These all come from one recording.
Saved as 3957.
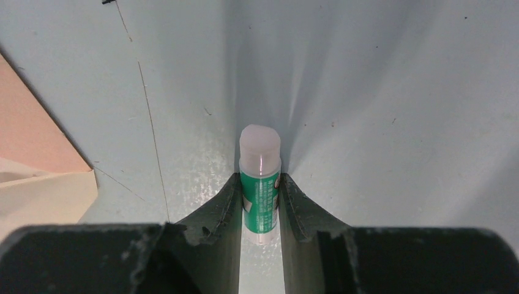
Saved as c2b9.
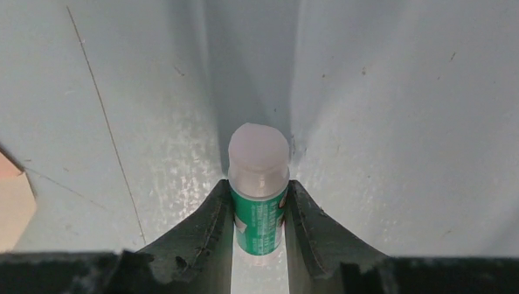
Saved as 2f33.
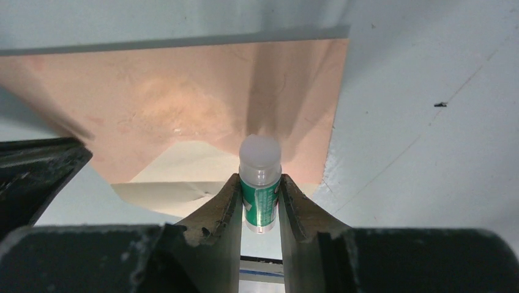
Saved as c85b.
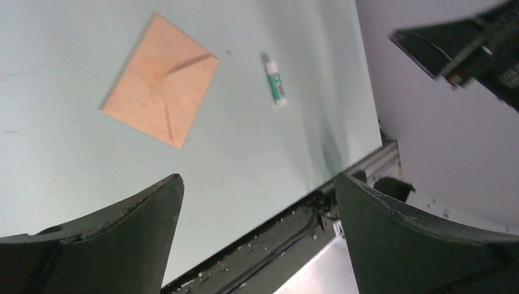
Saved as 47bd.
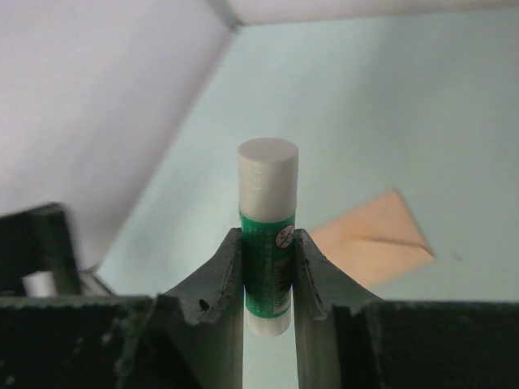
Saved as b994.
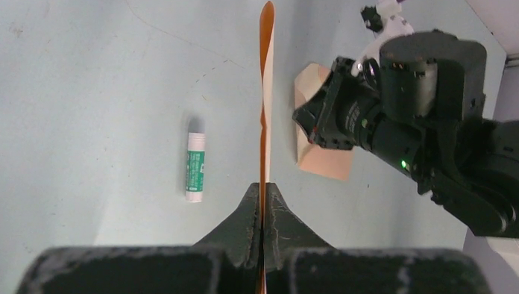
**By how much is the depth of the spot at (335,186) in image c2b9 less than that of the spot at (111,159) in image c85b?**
175mm

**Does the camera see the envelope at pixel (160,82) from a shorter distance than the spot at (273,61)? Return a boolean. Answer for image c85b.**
true

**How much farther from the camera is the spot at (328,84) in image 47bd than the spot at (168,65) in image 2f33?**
534mm

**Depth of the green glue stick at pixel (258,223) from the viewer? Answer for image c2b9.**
130mm

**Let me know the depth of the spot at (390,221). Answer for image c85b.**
87mm

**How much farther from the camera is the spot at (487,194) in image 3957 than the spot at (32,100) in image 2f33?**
25mm

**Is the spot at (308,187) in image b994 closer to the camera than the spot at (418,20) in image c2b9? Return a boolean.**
false

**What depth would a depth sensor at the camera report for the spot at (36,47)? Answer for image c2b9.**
112mm

